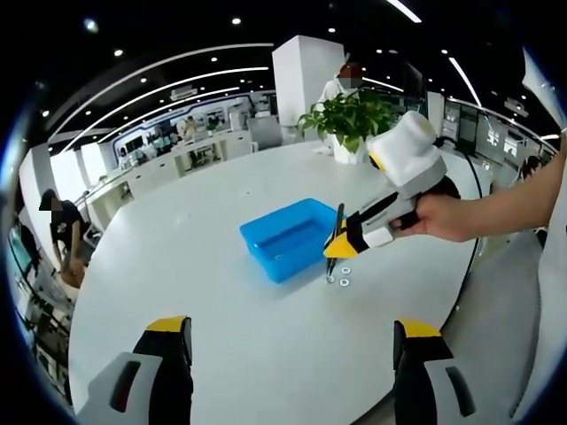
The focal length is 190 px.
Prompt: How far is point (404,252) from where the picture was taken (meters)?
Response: 0.316 meters

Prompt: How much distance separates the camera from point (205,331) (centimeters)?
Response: 22.6 centimeters

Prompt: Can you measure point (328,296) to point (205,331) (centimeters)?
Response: 19.2 centimeters

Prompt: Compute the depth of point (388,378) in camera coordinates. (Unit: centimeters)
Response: 15.2 centimeters

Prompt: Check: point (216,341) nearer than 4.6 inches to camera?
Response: no

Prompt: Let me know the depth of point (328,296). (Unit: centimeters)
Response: 26.6 centimeters

